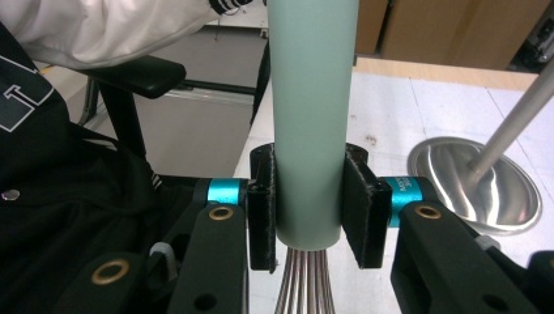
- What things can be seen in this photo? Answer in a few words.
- Gripper, whisk, metal bowl, table, chair, person
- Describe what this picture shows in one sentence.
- A black gripper holds a utensil with a pale green handle and metal wires over a white tabletop, with a shiny metal bowl on the right and a person in a dark and white jacket on the left.
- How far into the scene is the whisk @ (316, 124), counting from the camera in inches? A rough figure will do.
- 3 in
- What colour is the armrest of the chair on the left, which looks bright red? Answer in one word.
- Black
